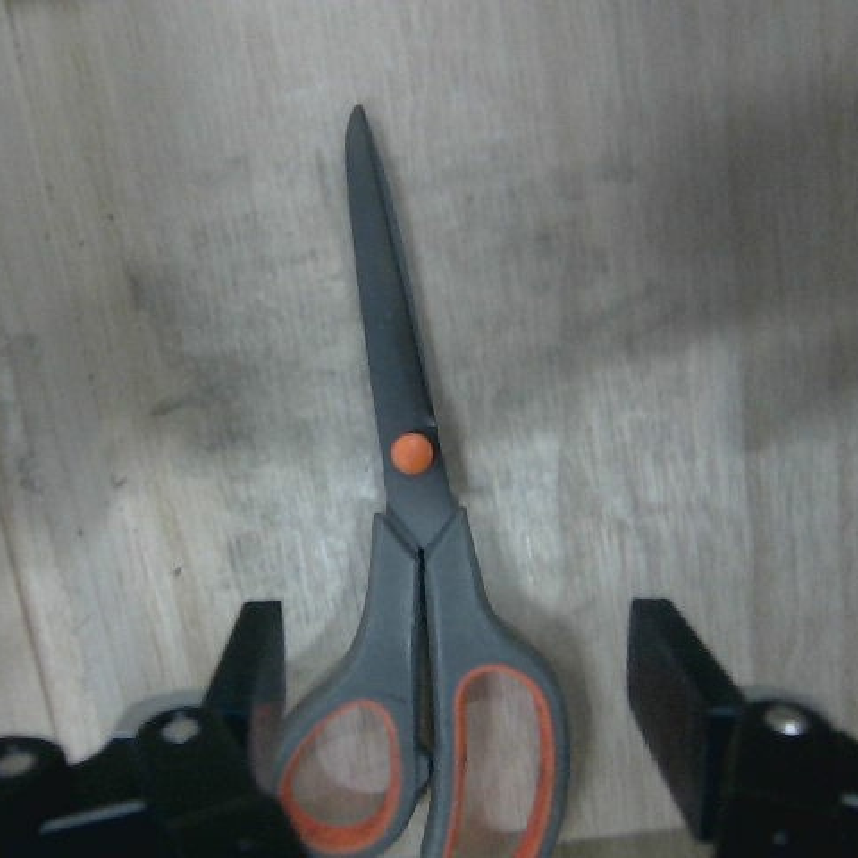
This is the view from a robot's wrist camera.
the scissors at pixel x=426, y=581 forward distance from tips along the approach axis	1.7 in
